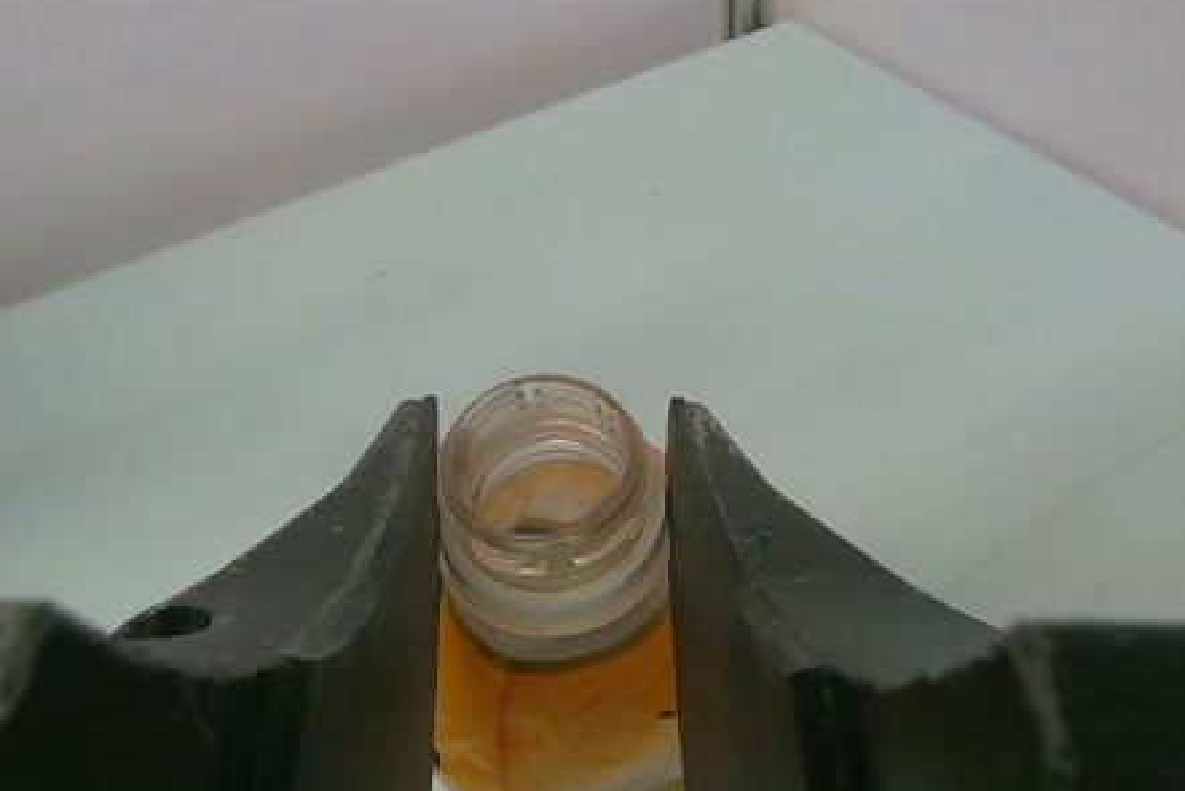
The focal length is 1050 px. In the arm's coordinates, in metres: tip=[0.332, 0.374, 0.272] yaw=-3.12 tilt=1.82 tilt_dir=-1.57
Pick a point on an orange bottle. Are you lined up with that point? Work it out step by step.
Orange bottle: pixel (561, 752)
Going straight down, the gripper lands at: (560, 427)
Gap right in the image ≈ -0.004 m
Gap up in the image ≈ -0.027 m
Image right, in the arm's axes = (cos(yaw), sin(yaw)) = (cos(-3.12), sin(-3.12)) = (-1.000, -0.022)
Image up, in the arm's axes = (-sin(yaw), cos(yaw)) = (0.022, -1.000)
Move = gap right × image right + gap up × image up = -0.004 × (-1.000, -0.022) + (-0.027) × (0.022, -1.000) = (0.003, 0.027) m
Target = tip + move = (0.332, 0.374) + (0.003, 0.027) = (0.335, 0.401) m
Distance to move = √(0.003² + 0.027²) = 0.027 m
Lined up (within 0.02 m)? 0.027 ≥ 0.02, so no
